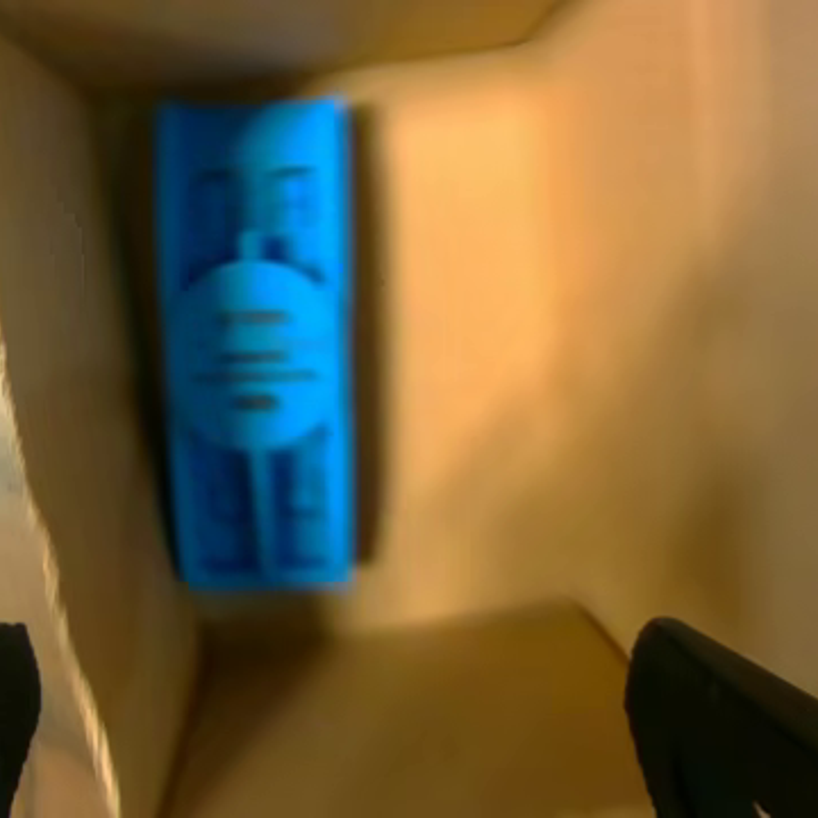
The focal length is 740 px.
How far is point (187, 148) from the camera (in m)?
0.209
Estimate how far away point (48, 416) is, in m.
0.158
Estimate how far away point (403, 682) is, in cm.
22.5
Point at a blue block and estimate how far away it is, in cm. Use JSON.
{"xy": [260, 341], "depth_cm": 20.7}
